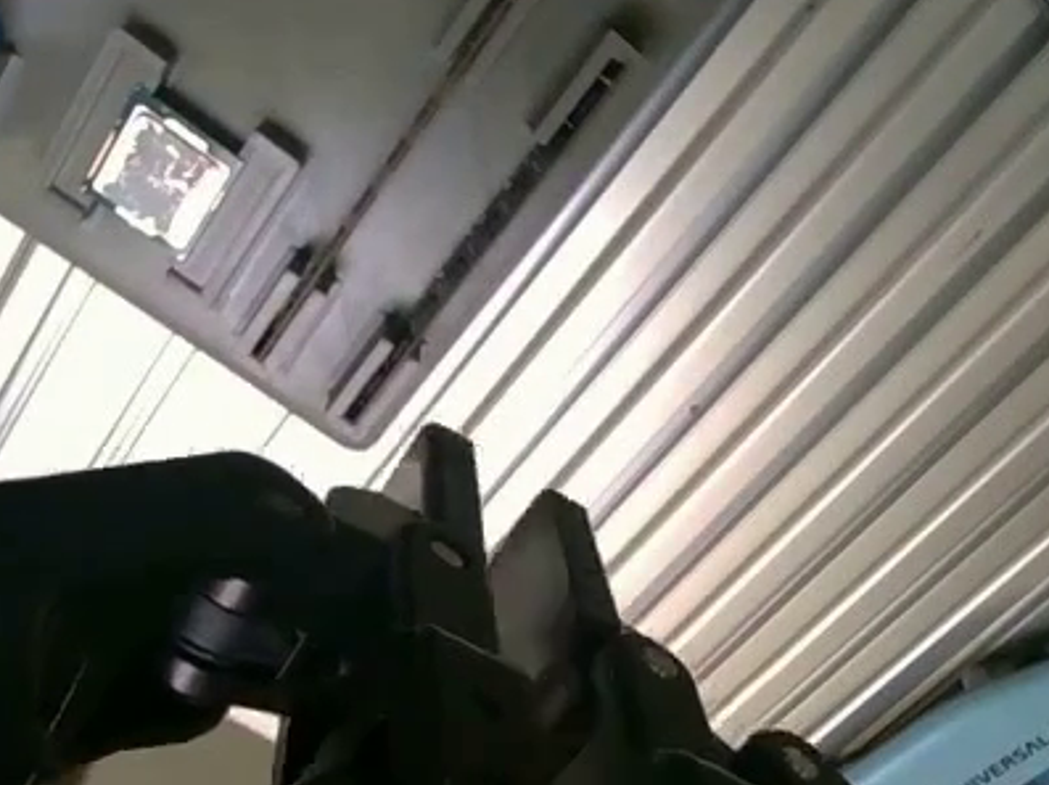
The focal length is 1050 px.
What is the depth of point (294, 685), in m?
0.111
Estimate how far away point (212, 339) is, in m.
0.347
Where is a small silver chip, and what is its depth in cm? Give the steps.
Location: (162, 175)
Edge pixels: (109, 141), (212, 210)
Span in the image = sqrt((212 - 109)^2 + (210 - 141)^2) = 124 px
Actual span: about 3.6 cm
Depth = focal length * actual span / span in the image = 1050 * 3.6 / 124 = 30.5 cm
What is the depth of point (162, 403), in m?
0.370
